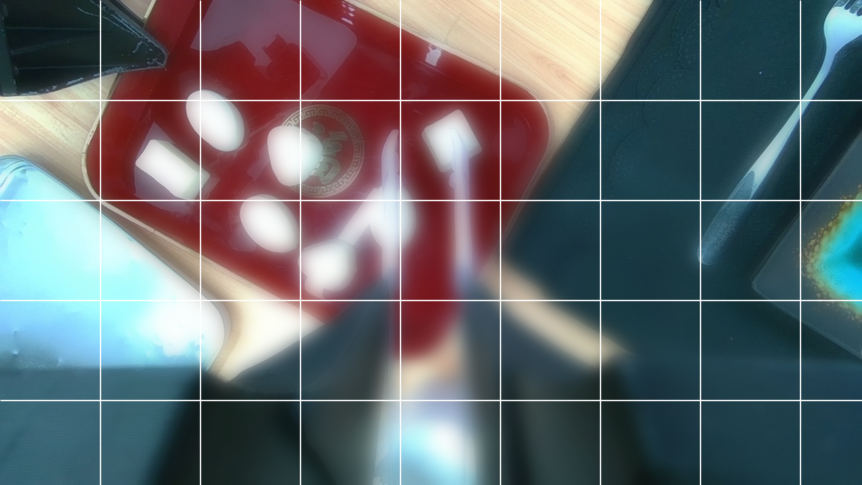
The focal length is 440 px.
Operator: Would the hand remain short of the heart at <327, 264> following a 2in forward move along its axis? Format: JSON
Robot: {"result": true}
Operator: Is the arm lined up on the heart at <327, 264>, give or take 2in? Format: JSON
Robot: {"result": false}
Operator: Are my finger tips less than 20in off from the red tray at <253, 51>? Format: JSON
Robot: {"result": true}
